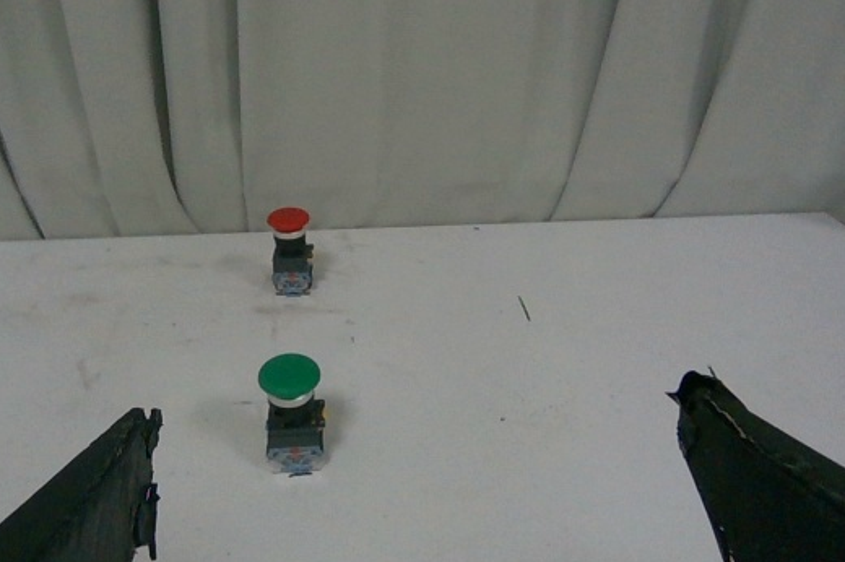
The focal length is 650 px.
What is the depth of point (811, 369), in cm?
50.2
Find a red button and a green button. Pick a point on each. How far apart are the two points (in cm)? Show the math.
Red button: pixel (290, 218), depth: about 58.3 cm
Green button: pixel (290, 376), depth: about 39.8 cm
Offset in the image plane: about 11.1 cm
Depth offset = 58.3 - 39.8 = 18.5 cm
Total distance = sqrt(offset in the image plane^2 + depth offset^2) = sqrt(11.1^2 + 18.5^2) = 21.6 cm
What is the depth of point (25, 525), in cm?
7.1
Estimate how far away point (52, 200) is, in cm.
67.7
